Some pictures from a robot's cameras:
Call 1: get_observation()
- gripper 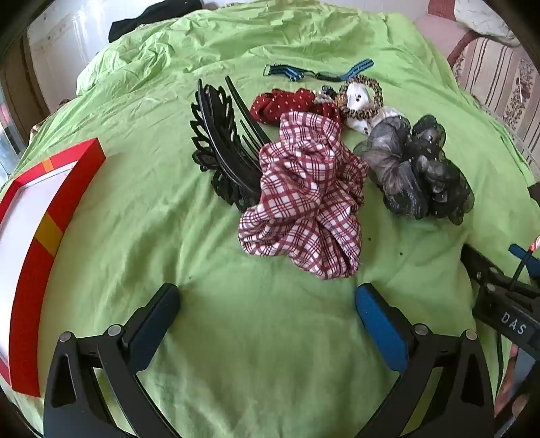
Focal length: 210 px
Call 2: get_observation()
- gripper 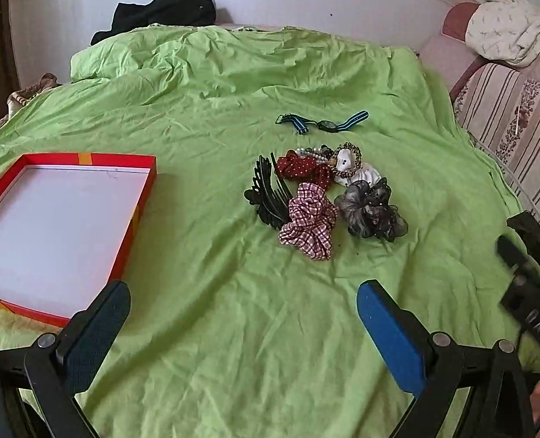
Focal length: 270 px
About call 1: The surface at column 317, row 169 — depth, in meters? Roughly 0.086 m from the viewpoint.
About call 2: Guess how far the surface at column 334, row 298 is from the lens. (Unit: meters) I'd say 0.261 m.
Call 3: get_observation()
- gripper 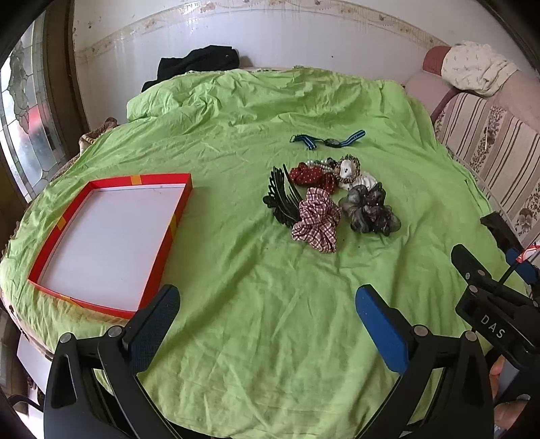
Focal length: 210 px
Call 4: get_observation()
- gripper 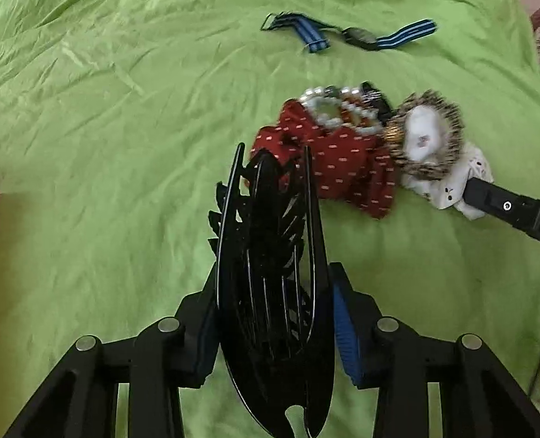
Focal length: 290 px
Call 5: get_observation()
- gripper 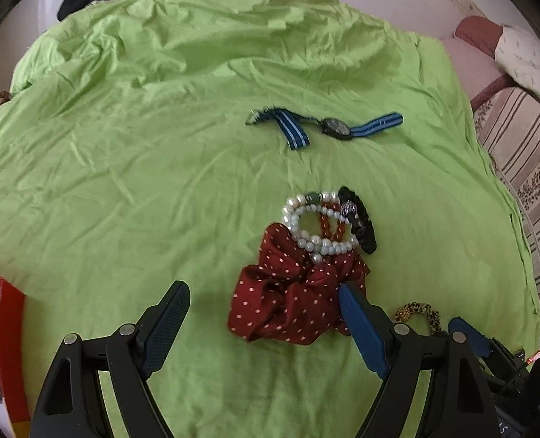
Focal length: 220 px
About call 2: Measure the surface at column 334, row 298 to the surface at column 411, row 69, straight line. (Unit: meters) My estimate is 0.650 m.
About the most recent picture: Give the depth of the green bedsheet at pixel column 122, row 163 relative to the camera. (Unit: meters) Roughly 0.167 m from the viewpoint.
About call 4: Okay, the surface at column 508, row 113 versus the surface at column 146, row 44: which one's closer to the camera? Looks like the surface at column 146, row 44.
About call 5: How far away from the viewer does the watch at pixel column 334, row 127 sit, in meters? 0.265 m or so.
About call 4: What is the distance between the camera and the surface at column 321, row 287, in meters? Estimated at 0.101 m.
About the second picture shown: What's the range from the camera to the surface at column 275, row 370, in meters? That's 0.201 m.
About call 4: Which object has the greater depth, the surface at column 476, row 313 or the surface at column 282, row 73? Looks like the surface at column 282, row 73.
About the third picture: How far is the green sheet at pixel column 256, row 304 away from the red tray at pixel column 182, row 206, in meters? The distance is about 0.195 m.
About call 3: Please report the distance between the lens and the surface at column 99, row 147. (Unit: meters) Roughly 0.488 m from the viewpoint.
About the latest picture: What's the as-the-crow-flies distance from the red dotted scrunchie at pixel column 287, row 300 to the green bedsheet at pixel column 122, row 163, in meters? ~0.183 m
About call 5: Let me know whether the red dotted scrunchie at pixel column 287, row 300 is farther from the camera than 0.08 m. Yes.
